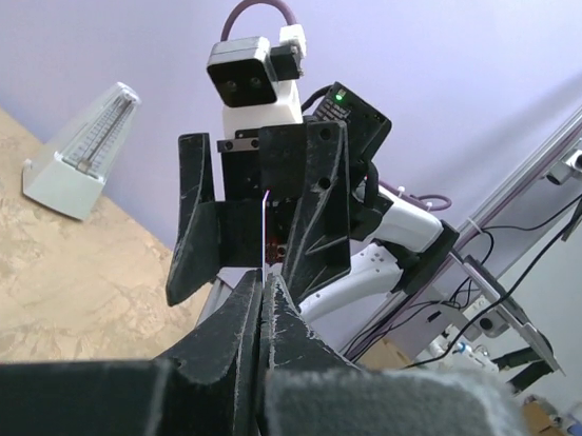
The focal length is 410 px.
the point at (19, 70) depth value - 0.720 m.
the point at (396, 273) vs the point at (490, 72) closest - The point at (396, 273).
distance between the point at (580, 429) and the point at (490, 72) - 2.656 m.
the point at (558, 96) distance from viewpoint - 0.746 m.
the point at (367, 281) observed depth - 0.559 m.
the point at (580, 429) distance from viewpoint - 2.441 m.
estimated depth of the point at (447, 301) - 0.850 m.
